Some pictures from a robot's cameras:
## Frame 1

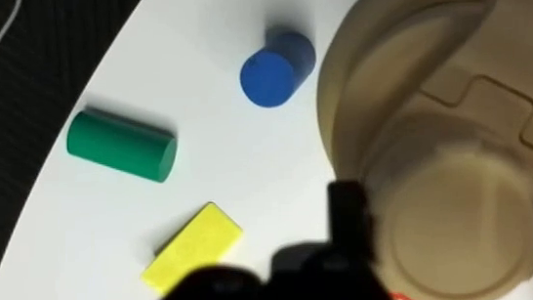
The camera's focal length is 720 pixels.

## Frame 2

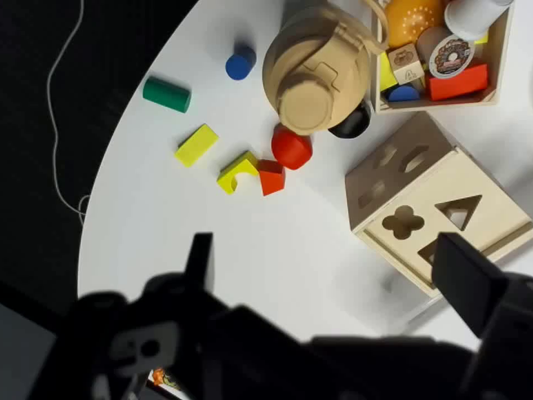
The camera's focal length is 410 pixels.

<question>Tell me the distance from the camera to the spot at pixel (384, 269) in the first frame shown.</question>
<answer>approximately 6.0 inches</answer>
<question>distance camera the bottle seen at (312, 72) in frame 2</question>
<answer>approximately 11.6 inches</answer>
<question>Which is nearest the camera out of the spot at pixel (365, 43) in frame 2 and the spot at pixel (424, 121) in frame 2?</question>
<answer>the spot at pixel (365, 43) in frame 2</answer>
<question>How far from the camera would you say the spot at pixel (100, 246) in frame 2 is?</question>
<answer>approximately 28.2 inches</answer>
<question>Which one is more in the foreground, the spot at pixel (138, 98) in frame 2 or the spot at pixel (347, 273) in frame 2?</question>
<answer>the spot at pixel (138, 98) in frame 2</answer>
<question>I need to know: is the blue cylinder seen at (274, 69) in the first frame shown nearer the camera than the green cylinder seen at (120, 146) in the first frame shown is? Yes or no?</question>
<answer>yes</answer>
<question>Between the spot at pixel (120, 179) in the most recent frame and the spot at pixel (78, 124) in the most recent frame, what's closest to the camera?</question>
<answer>the spot at pixel (120, 179) in the most recent frame</answer>
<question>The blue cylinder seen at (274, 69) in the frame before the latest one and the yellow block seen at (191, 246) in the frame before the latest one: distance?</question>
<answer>approximately 6.1 inches</answer>
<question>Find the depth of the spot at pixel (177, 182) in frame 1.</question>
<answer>approximately 18.1 inches</answer>
